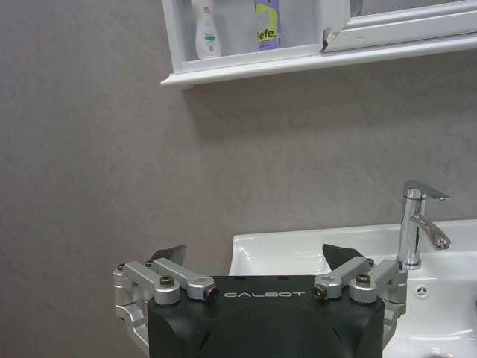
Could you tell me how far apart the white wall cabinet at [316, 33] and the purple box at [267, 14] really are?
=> 0.120 m
